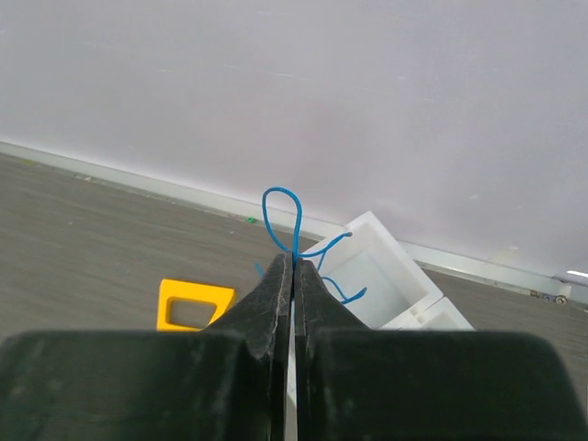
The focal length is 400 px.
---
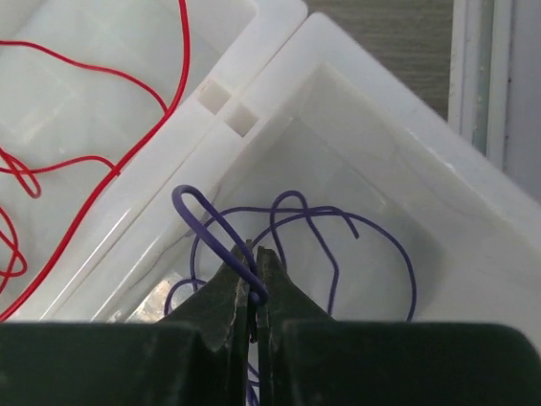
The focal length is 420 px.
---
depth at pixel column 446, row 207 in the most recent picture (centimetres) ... 13
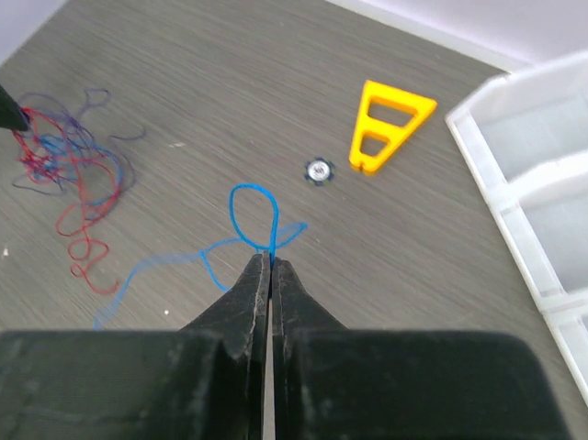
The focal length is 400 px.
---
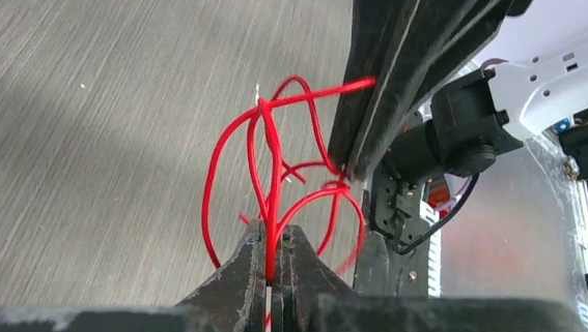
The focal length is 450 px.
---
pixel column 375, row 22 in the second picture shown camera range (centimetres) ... 19
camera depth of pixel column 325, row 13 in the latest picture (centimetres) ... 57
